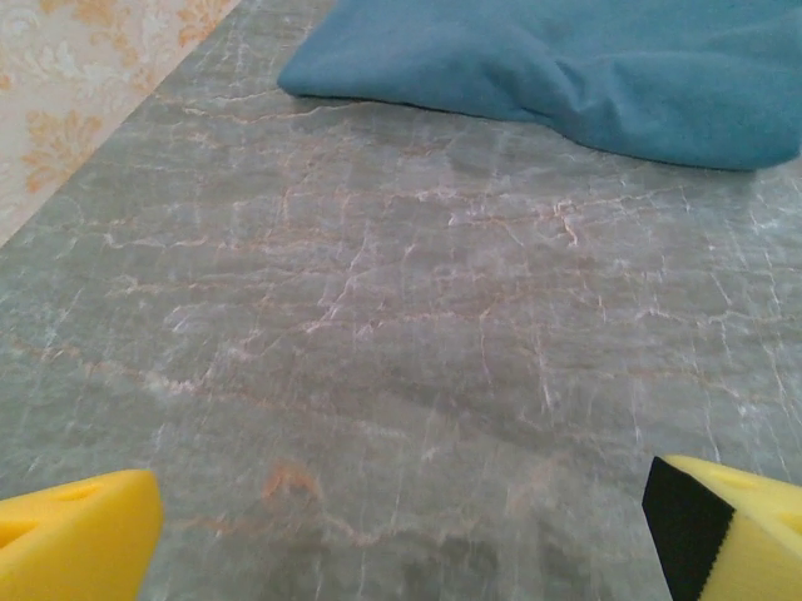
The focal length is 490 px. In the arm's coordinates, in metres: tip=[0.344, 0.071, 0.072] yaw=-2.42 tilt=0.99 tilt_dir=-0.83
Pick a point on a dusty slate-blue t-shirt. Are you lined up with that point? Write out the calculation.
Dusty slate-blue t-shirt: at (686, 82)
Where the gripper would land if lowered straight down: (413, 523)
Error right in the image: about 0.107 m
Error up in the image: about 0.144 m
Image right, in the arm's axes = (cos(yaw), sin(yaw)) = (cos(-2.42), sin(-2.42)) = (-0.751, -0.661)
Image up, in the arm's axes = (-sin(yaw), cos(yaw)) = (0.661, -0.751)
Move = error right * image right + error up * image up = 0.107 * (-0.751, -0.661) + 0.144 * (0.661, -0.751) = (0.015, -0.179) m
Target = tip + move = (0.344, 0.071) + (0.015, -0.179) = (0.359, -0.108) m
Length of the move = sqrt(0.015^2 + (-0.179)^2) = 0.180 m
Lined up (within 0.02 m)? 0.180 >= 0.02, so no
